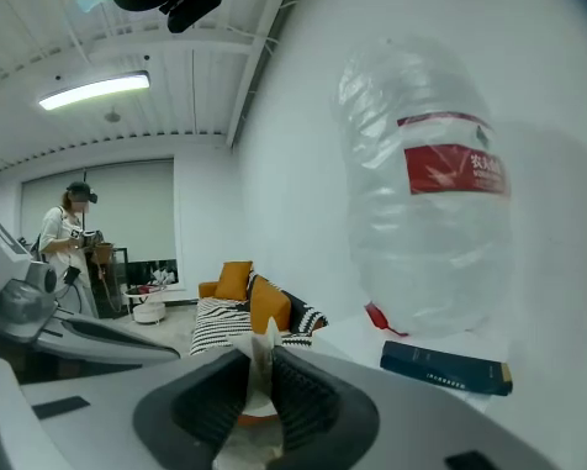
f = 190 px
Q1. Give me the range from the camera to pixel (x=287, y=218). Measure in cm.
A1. 125 centimeters

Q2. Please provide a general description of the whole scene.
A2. The photo shows a white-walled room seen from behind a dark gripper that is holding a pale, crumpled item. A large clear plastic container with a red label and a dark, narrow box rest on a white surface to the right. In the background, there is seating with orange cushions and striped fabric, and a person wearing a headset stands on the left.

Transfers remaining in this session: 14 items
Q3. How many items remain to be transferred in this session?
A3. There are 14 items remaining to be transferred.

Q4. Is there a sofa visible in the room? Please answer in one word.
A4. Yes

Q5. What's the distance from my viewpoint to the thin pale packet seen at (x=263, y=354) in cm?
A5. 9 centimeters

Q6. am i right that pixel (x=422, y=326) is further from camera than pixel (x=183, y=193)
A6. nope

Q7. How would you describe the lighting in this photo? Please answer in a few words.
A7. Bright, with a lit ceiling light.

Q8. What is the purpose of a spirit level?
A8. A spirit level is used to check whether a surface is perfectly horizontal or vertical.

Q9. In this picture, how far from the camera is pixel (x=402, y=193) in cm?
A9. 21 centimeters

